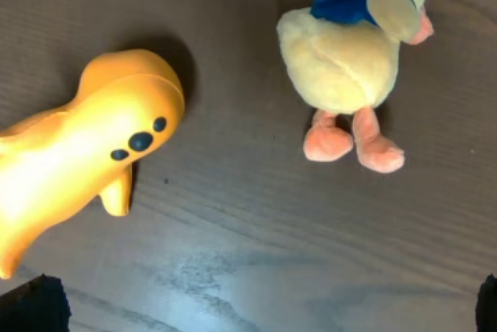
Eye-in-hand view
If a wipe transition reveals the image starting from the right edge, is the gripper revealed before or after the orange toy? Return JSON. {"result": "before"}
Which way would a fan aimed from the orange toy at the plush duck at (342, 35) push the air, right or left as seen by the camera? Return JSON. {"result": "right"}
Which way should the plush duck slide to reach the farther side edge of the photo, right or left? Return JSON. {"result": "left"}
